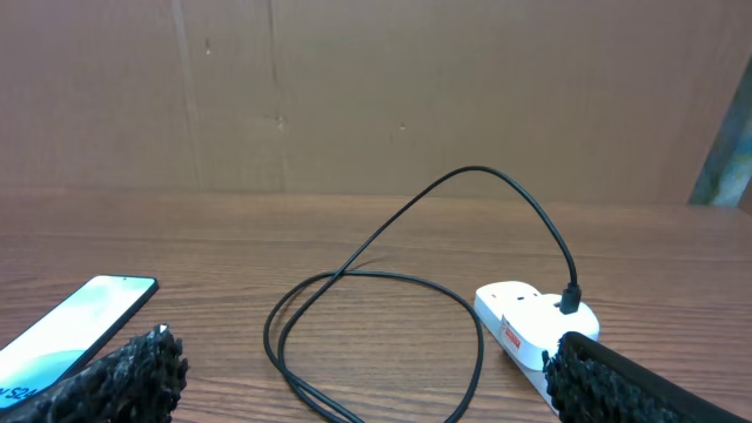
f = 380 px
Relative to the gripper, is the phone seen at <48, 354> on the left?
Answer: yes
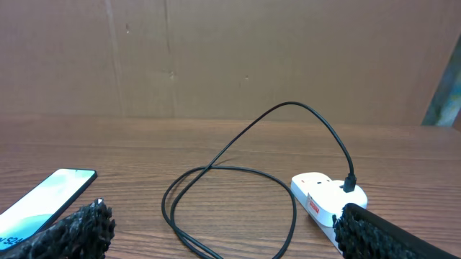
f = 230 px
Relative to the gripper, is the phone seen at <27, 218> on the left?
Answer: yes
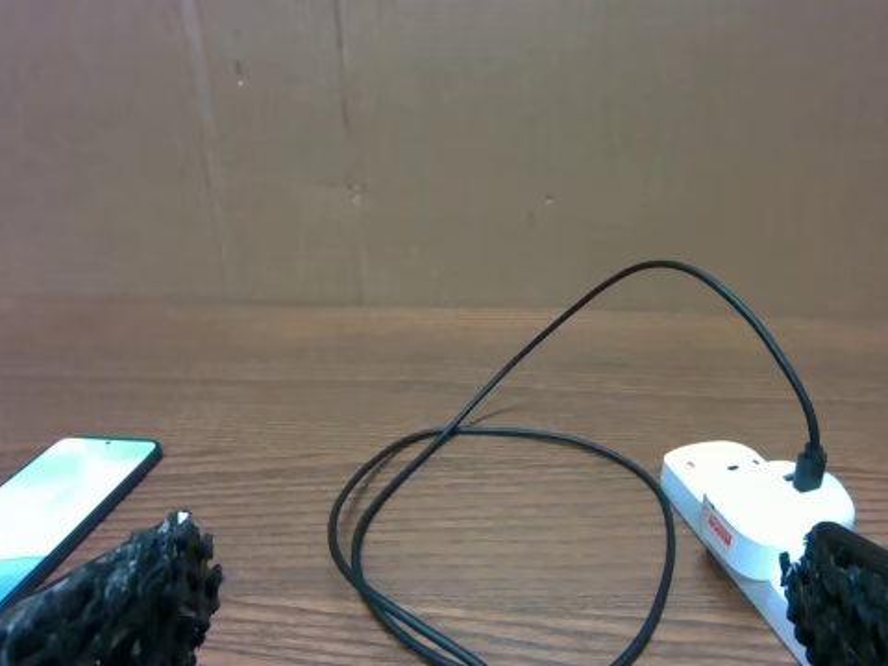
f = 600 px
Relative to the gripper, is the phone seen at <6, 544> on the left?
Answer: yes
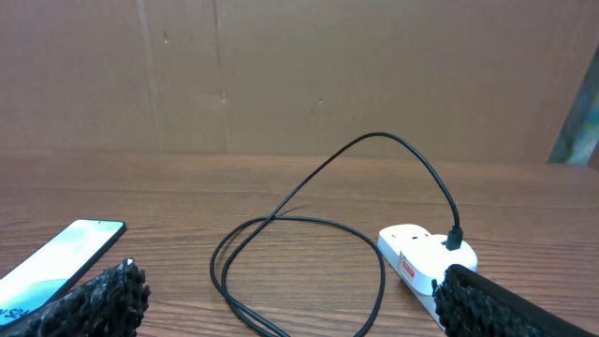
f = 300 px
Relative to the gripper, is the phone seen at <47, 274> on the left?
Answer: yes
